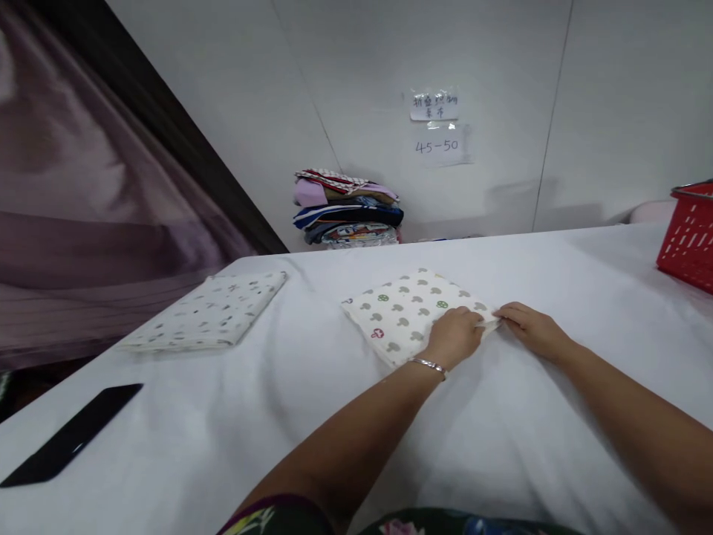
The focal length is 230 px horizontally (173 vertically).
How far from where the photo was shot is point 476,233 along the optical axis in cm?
130.6

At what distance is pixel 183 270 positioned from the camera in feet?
5.14

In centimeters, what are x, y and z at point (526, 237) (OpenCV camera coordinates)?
(54.3, -13.2, 62.9)

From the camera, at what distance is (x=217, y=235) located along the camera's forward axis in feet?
5.35

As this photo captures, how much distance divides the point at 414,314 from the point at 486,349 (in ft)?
0.52

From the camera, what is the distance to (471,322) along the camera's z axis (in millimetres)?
322

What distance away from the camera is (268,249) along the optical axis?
1.98 meters

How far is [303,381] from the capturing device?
45.2 cm

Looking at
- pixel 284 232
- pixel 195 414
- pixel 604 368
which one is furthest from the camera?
pixel 284 232

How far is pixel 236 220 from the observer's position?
1.69 metres

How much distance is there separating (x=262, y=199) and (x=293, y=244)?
13.01 inches

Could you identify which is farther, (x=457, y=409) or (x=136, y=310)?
(x=136, y=310)

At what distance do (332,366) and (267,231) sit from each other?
1575 millimetres

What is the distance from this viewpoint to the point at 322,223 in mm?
1056

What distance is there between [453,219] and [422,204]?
0.22 meters

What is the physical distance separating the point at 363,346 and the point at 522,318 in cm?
30.6

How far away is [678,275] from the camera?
0.33m

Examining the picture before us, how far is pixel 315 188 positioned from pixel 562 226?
4.532ft

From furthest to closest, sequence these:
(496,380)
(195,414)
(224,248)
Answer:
1. (224,248)
2. (195,414)
3. (496,380)

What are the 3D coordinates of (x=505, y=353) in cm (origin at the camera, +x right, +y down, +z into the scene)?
(25.0, 19.6, 34.0)

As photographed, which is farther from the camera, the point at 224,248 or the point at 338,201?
the point at 224,248

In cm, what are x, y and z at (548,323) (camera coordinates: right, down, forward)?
(30.4, 12.0, 30.2)

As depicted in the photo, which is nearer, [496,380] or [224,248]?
[496,380]
